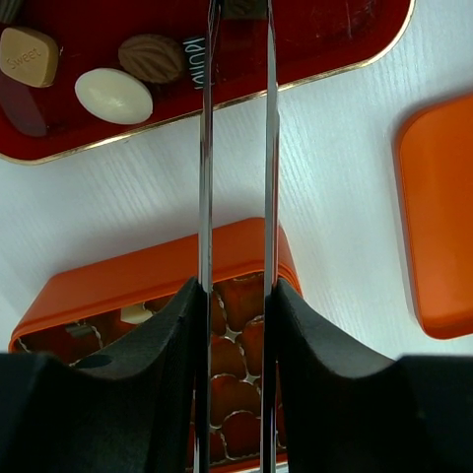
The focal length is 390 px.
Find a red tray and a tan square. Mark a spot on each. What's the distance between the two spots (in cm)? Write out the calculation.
Red tray: at (343, 40), depth ≈ 20.5 cm
Tan square: at (29, 55), depth ≈ 19.5 cm
Difference across the image ≈ 16.3 cm
Depth difference = 20.5 − 19.5 = 1.0 cm
Distance = √(difference across the image² + depth difference²) = √(16.3² + 1.0²) = 16.3 cm
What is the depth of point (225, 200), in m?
0.25
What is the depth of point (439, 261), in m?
0.28
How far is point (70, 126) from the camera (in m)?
0.22
